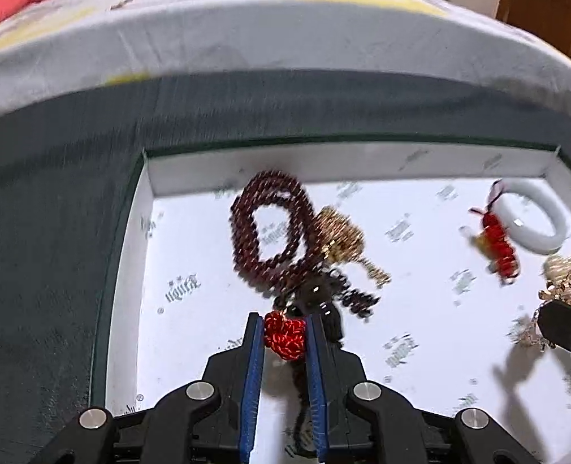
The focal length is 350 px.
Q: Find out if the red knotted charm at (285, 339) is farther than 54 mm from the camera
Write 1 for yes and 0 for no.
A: 1
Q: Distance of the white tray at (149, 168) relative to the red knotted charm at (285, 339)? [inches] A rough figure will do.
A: Approximately 5 in.
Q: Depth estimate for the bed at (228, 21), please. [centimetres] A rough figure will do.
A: Approximately 38 cm.
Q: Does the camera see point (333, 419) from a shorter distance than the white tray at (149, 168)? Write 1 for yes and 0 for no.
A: 1
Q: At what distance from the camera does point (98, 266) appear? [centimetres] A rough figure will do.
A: Approximately 17 cm.
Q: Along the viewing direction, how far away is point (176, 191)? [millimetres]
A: Approximately 209 mm.
